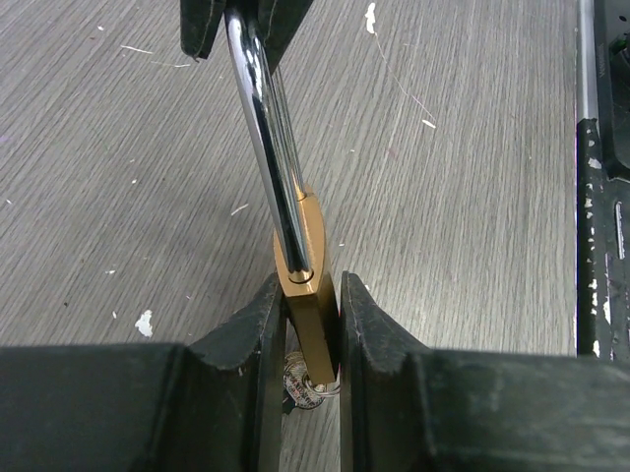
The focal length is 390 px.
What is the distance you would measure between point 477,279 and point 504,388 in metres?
0.171

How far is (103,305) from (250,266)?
0.201 feet

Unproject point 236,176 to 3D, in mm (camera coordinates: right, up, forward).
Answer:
(-39, 30, 190)

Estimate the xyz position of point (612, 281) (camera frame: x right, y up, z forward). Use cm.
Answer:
(15.9, -2.3, 20.3)

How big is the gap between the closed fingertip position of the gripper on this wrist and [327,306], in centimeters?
4.1

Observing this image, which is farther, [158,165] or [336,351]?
[158,165]

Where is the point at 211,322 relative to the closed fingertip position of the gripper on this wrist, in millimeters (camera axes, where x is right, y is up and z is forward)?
(-41, -18, 11)

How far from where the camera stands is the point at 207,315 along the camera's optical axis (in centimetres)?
16.1

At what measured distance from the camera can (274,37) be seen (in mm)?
76

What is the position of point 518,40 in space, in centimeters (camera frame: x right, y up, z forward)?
(14.7, 14.2, 27.6)

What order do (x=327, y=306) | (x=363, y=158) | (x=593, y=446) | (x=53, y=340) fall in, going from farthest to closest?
1. (x=363, y=158)
2. (x=53, y=340)
3. (x=327, y=306)
4. (x=593, y=446)

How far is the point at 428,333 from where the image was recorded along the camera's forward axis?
0.572ft

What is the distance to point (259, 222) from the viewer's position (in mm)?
183

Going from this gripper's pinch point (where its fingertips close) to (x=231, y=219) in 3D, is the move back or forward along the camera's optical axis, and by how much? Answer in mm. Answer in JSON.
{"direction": "forward", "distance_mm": 31}

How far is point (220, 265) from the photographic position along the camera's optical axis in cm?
17.1

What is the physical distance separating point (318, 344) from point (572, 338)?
14.5 cm

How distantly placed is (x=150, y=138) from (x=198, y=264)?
2.82 inches

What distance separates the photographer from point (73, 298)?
155 mm

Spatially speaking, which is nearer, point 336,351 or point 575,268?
point 336,351

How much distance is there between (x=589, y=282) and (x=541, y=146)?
8.8 cm

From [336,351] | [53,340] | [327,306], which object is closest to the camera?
[336,351]

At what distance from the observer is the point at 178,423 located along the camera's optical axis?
0.102 ft

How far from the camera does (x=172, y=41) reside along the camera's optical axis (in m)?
0.219

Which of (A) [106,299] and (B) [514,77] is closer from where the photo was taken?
(A) [106,299]

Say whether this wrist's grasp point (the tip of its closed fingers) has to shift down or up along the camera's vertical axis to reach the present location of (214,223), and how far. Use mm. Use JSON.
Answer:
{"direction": "up", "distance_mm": 23}

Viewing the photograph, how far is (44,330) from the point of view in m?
0.148

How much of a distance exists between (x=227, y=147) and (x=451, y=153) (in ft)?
0.409
